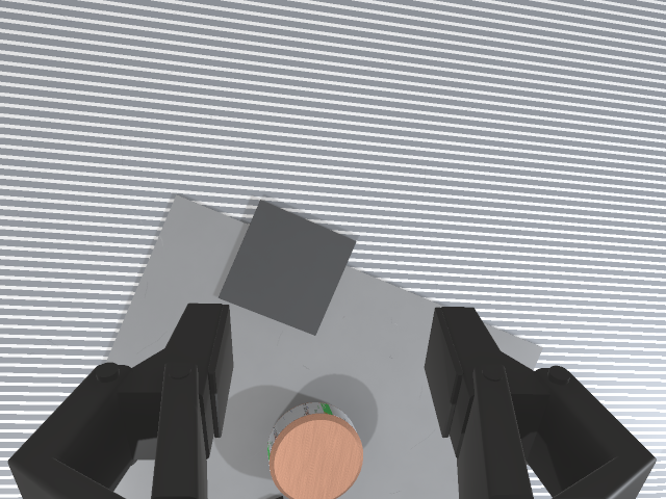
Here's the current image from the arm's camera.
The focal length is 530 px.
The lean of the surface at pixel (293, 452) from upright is 90 degrees.
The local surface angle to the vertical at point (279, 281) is 90 degrees.
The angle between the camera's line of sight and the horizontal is 78 degrees.
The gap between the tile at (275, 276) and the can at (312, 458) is 6cm.
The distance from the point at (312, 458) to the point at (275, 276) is 17cm.
